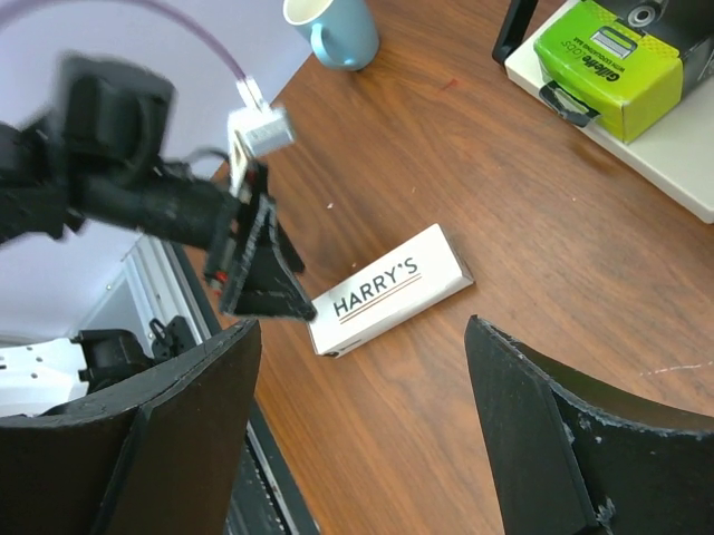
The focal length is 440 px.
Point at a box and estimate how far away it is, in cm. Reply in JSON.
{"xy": [422, 272], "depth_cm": 40.2}
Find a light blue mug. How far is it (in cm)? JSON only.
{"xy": [338, 28], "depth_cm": 48.7}
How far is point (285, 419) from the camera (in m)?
0.483
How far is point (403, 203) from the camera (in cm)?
47.2
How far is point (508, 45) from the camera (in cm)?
42.4
